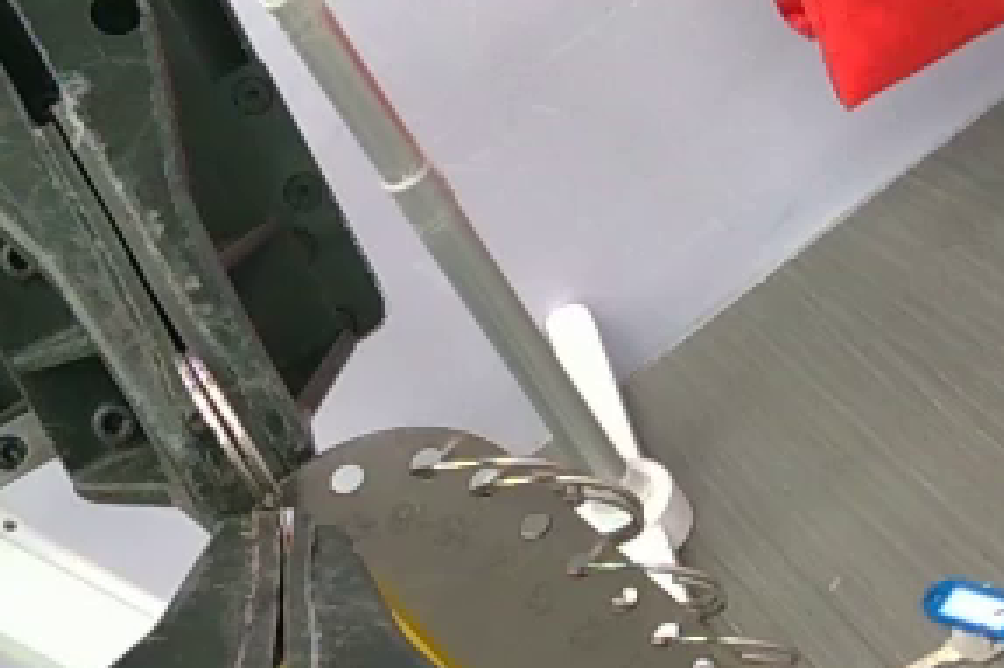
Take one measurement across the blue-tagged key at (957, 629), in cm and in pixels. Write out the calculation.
True span ≈ 3.6 cm
Endpoints: (943, 580), (966, 661)
Apparent span = sqrt((966 - 943)^2 + (661 - 580)^2) = 84 px
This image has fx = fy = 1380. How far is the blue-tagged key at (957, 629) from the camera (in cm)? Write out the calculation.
Distance = focal length * true span / apparent span = 1380 * 3.6 / 84 = 59.1 cm
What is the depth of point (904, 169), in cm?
83.8
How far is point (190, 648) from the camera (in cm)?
10.4
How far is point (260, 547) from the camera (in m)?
0.133
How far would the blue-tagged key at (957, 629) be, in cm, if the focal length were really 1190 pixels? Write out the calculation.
Distance = focal length * true span / apparent span = 1190 * 3.6 / 84 = 51.0 cm
